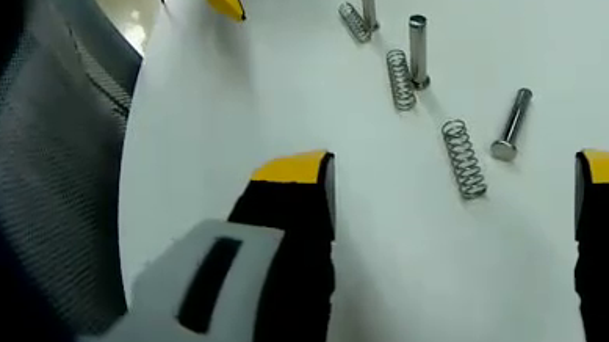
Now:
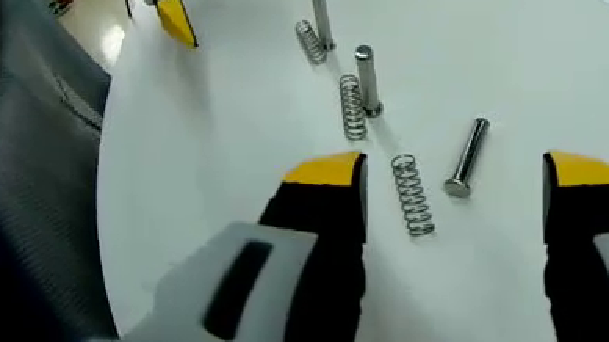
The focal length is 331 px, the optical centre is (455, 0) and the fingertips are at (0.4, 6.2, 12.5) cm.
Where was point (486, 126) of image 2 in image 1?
[528, 95]
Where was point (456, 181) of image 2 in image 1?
[504, 143]
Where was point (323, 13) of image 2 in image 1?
out of view
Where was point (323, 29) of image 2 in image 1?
[368, 9]
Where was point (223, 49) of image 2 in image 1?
[266, 26]
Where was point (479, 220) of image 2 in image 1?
[527, 183]
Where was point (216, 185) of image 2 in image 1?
[256, 154]
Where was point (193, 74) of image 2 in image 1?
[234, 49]
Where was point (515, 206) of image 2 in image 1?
[553, 183]
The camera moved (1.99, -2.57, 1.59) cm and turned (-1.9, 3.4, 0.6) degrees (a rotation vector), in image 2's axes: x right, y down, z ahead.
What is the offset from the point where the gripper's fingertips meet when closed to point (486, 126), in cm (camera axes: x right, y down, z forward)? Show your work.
In image 1: (528, 95)
Lens distortion: small
Corrected for the turn = (528, 95) rotated by (1.9, -3.4, -0.6) degrees = (508, 82)
Disparity in y = 82 - 126 = -44 px
Pixels from centre = 82 - 0 = 82 px
Depth = (focal length · move down - pixels from centre · move ahead) / disparity = (331 · (-2.57) - 82 · 1.59) / (-44) = (-850.67 - 130.38) / (-44) = -981.05 / (-44) = 22.3 cm
Right of the camera ≈ 2.2 cm
Down from the camera ≈ 9.0 cm
Offset = (right, down, depth) - fingertips = (2.2, 9.0, 22.3) - (0.4, 6.2, 12.5) = (1.8, 2.8, 9.8) cm
Between the fingers? no
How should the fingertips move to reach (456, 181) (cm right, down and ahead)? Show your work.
In image 1: (504, 143)
Lens distortion: too large to triangulate
Estimated depth ≈ 17.1 cm
Right of the camera ≈ 0.0 cm
Down from the camera ≈ 10.5 cm
Offset = (right, down, depth) - fingertips = (0.0, 10.5, 17.1) - (0.4, 6.2, 12.5) = (-0.4, 4.3, 4.6) cm
Between the fingers? no
